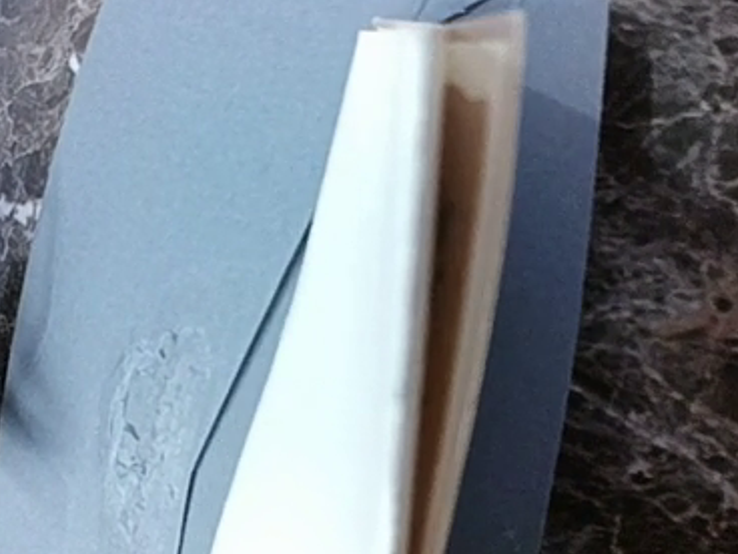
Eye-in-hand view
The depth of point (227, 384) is 129 mm.
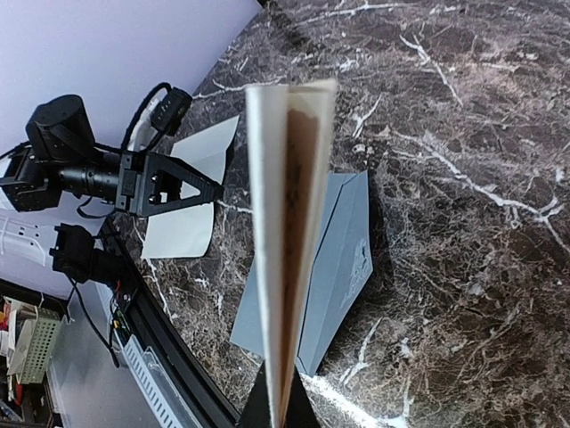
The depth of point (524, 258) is 198 mm.
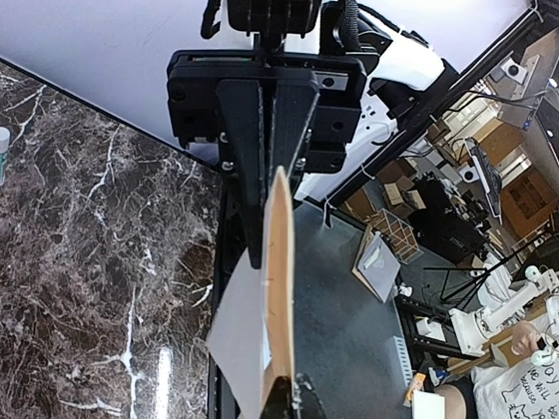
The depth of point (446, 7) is 523 mm.
